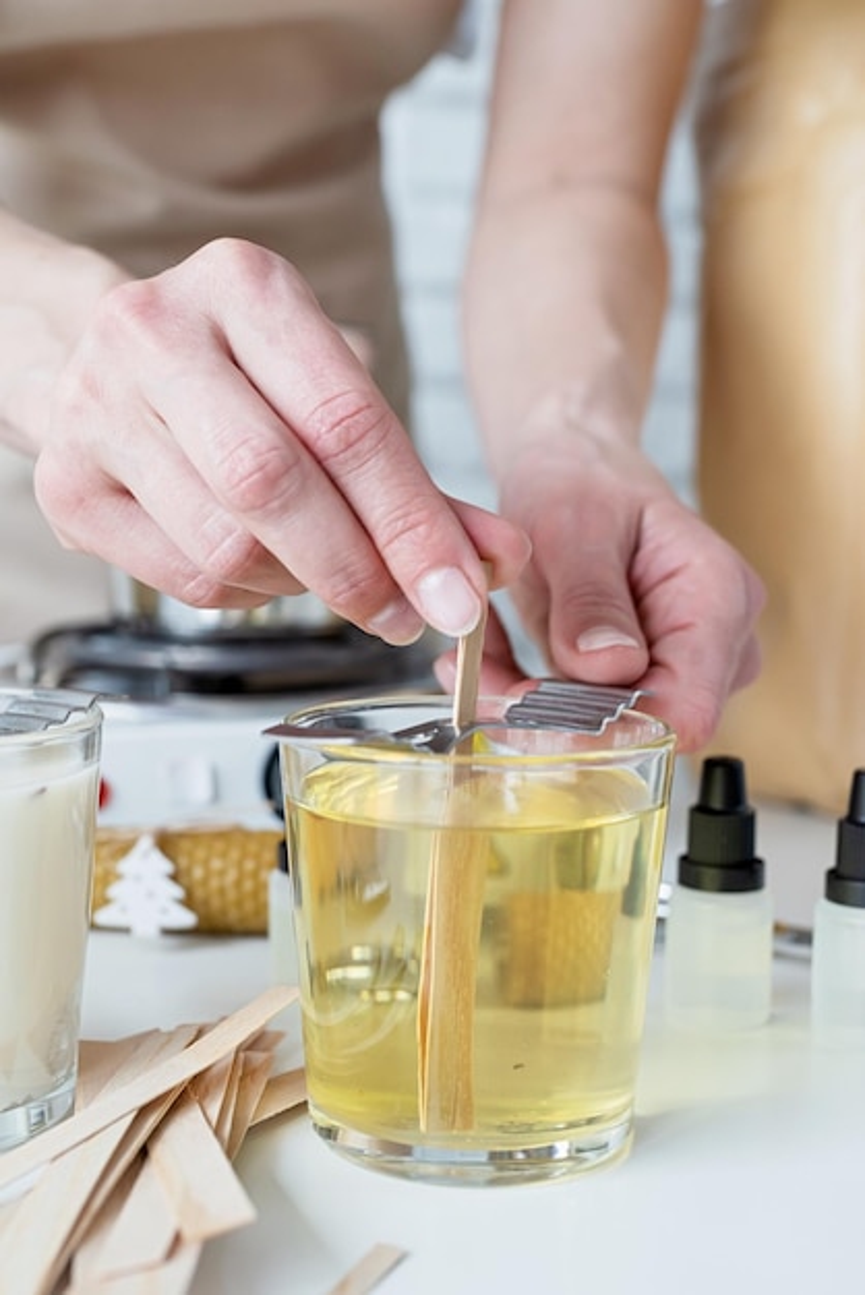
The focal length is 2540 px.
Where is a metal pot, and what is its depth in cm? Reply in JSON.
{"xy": [220, 619], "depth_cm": 75.9}
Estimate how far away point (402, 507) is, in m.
0.506
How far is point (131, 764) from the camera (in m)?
0.709
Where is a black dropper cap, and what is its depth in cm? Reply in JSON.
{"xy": [721, 832], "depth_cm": 58.3}
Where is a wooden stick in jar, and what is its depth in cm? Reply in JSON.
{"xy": [452, 931], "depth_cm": 49.3}
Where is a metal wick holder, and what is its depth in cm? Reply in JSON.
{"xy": [522, 712], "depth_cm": 51.9}
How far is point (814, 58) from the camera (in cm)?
75.5
